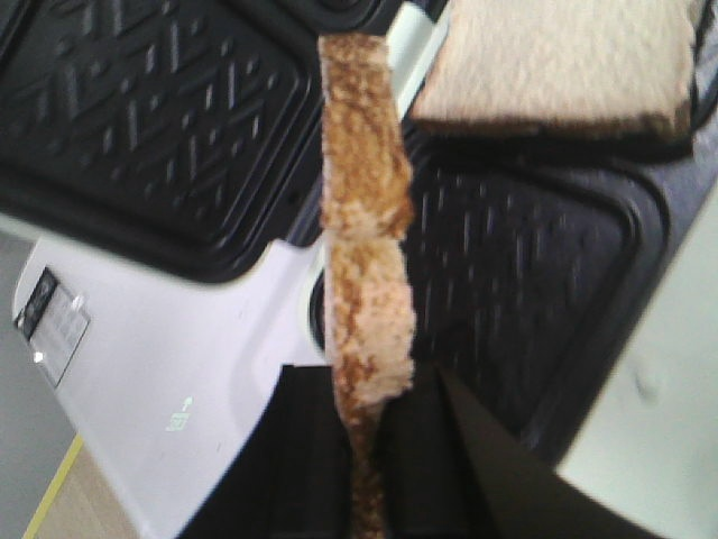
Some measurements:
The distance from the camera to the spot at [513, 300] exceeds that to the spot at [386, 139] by 13 cm.
